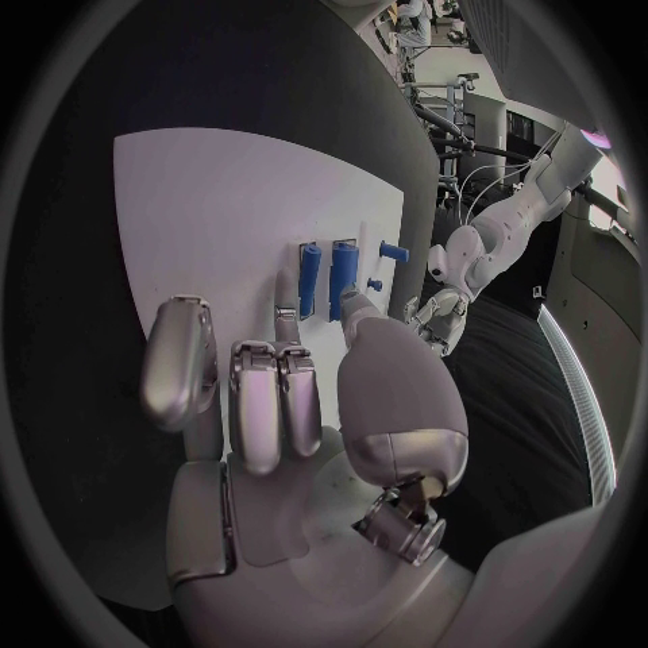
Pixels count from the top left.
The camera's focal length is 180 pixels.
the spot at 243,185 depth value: 10.0 cm
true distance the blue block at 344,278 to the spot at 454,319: 28.0 cm
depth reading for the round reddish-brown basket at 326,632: Not in frame
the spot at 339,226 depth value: 18.1 cm
